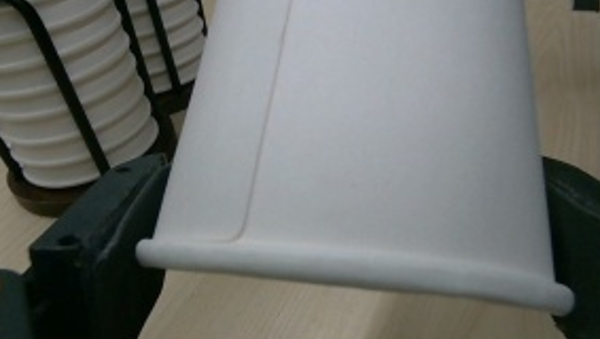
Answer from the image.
I need the actual distance from the point at (x=456, y=145) to the point at (x=346, y=187), not the on-screen one. [inches] Tell me briefly.
=> That's roughly 0.7 inches.
Q: distance between the point at (x=126, y=100) and the point at (x=550, y=64)? [inches] Tell me briefly.
=> Just about 11.5 inches.
What distance is the point at (x=126, y=100) from the camera at? [inches] Tell me briefly.
=> Somewhere near 10.3 inches.
Estimate the camera's range to the point at (x=456, y=145). [inches] Tell me briefly.
=> 2.6 inches or so.
Is the point at (x=548, y=136) nearer to the camera than the point at (x=439, y=64), or the other way round? Tell me briefly.
=> The point at (x=439, y=64) is closer to the camera.
i need the depth for the point at (x=346, y=187)
[inches] Tell me briefly.
=> 2.5 inches.
